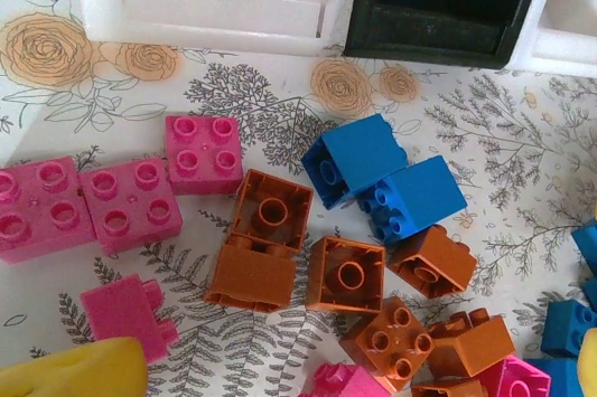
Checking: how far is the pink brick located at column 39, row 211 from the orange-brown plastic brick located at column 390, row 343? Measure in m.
0.150 m
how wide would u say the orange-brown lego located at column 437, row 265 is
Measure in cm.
3.8 cm
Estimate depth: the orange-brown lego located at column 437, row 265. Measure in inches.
8.3 in
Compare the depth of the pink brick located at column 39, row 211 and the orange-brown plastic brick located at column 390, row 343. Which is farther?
the orange-brown plastic brick
